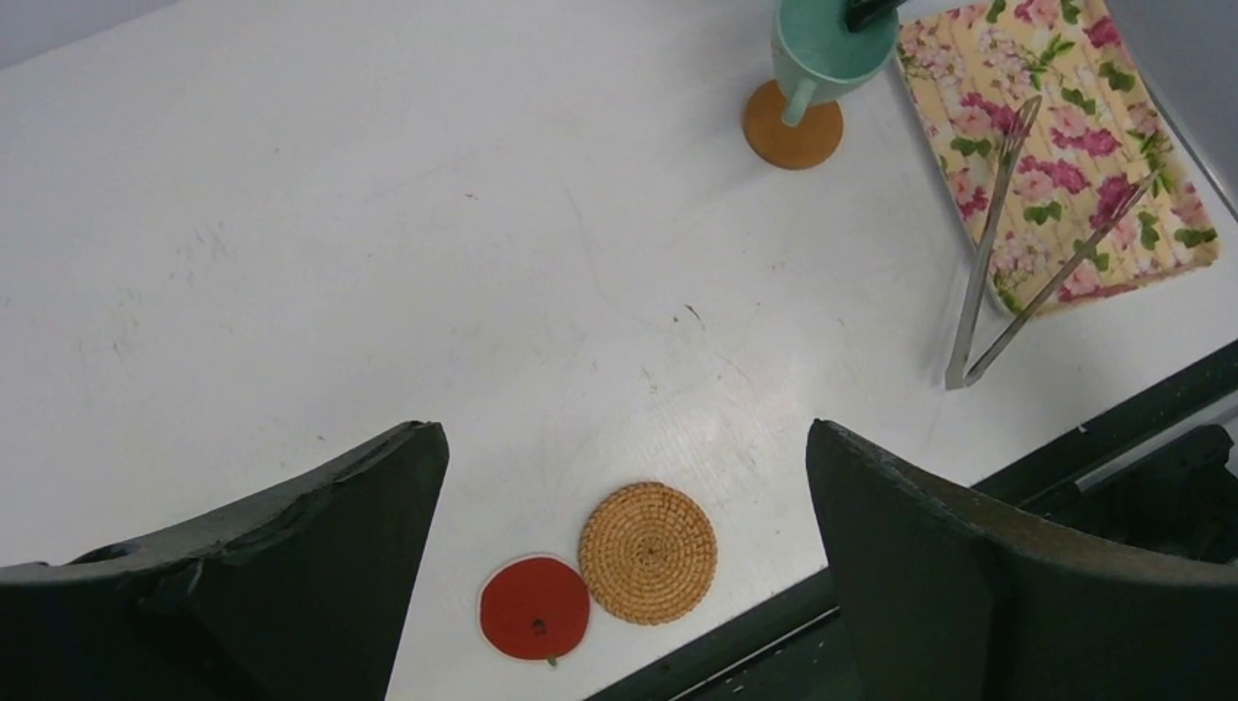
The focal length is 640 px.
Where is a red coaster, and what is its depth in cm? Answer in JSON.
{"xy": [535, 598], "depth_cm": 49.0}
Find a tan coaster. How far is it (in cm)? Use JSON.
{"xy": [647, 539], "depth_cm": 49.7}
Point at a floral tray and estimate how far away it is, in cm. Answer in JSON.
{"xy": [994, 51], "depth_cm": 58.9}
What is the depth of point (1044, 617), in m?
0.064
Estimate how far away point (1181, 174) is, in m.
0.564
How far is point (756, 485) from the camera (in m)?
0.513
